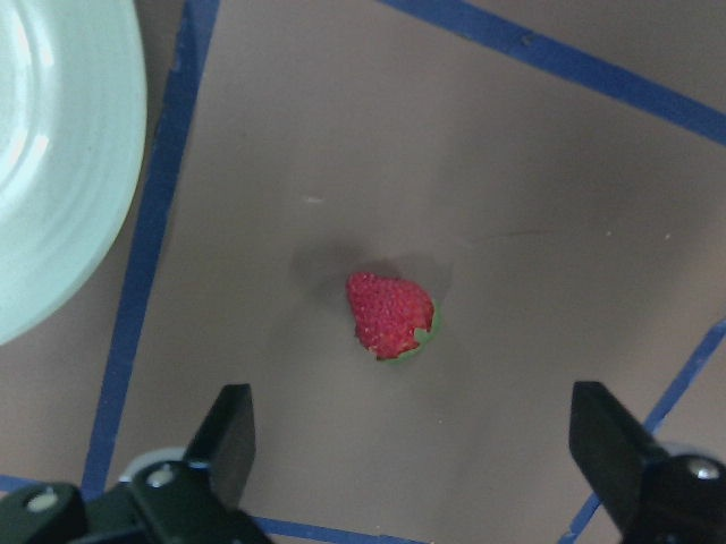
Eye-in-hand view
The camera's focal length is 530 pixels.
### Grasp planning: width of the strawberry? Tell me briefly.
Something like 0.031 metres.

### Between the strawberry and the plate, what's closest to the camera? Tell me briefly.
Looks like the plate.

